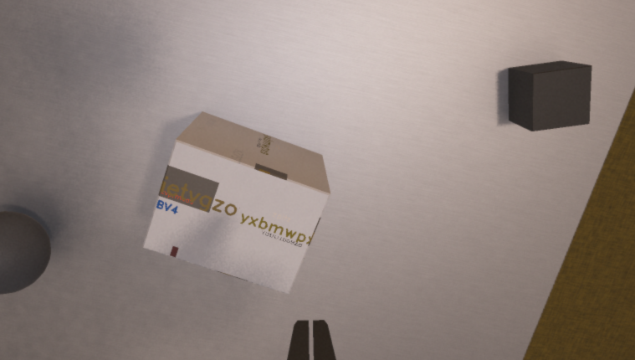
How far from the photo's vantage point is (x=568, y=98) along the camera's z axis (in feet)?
0.92

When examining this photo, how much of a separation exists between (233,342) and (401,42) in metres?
0.23

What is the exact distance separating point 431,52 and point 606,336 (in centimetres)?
123.9

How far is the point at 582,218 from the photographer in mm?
1151

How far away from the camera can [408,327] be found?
0.36 meters

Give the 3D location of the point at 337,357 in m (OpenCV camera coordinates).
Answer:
(0.014, 0.128, 0.363)

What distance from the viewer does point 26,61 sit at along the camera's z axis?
290 millimetres

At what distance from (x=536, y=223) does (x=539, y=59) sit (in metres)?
0.11

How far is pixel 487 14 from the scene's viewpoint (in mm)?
294

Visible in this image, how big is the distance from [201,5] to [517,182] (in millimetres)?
225

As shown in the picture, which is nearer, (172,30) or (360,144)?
(172,30)

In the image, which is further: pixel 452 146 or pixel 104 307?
pixel 104 307

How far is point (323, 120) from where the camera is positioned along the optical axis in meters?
0.31

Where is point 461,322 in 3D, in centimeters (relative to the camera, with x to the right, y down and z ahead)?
(10.2, 10.1, 35.9)

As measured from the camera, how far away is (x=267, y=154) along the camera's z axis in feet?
0.88

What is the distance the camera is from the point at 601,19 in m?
0.30

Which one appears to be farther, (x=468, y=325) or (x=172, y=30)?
(x=468, y=325)
